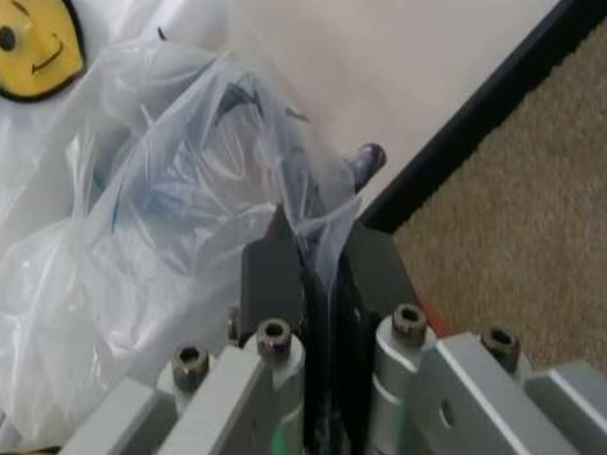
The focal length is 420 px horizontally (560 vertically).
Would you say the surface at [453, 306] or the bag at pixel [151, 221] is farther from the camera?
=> The surface at [453, 306] sits farther back.
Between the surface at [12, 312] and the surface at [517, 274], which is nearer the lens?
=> Should be the surface at [12, 312].
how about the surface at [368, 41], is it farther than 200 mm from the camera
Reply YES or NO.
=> YES
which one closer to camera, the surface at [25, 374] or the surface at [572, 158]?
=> Should be the surface at [25, 374].
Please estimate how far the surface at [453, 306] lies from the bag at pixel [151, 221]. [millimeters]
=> Around 383 mm, point to point.
